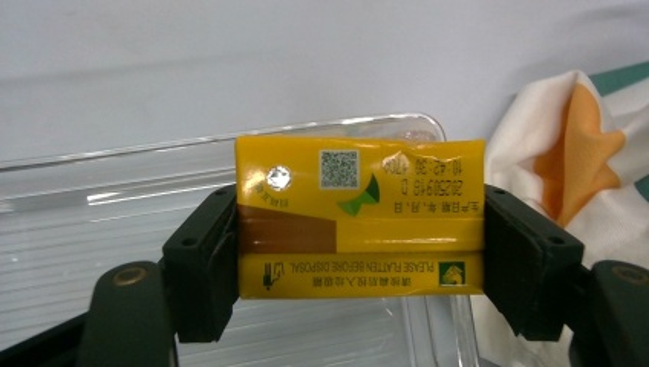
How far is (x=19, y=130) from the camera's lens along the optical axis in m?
0.18

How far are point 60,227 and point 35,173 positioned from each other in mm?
32

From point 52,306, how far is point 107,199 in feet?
0.21

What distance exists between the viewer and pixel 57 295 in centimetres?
17.8

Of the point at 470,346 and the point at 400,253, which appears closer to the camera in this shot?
the point at 400,253

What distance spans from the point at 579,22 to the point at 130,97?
11.19 inches

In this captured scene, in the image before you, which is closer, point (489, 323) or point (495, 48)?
point (489, 323)

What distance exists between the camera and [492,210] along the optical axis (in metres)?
0.08

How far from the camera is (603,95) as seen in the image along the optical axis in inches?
7.97

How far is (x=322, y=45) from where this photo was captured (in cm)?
19.8

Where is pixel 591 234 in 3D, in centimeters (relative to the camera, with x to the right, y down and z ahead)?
(11.9, 2.3, 14.7)

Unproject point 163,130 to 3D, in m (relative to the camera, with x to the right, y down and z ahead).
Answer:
(-0.091, -0.030, 0.186)

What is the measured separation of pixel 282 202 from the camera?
0.269ft

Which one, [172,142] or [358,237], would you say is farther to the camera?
[172,142]

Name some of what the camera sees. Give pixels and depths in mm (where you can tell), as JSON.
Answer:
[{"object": "yellow carton", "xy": [360, 213], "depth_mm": 82}, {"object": "clear plastic bin", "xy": [115, 222]}]

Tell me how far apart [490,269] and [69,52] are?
8.99 inches

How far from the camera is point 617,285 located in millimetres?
61

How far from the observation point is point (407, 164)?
0.08m
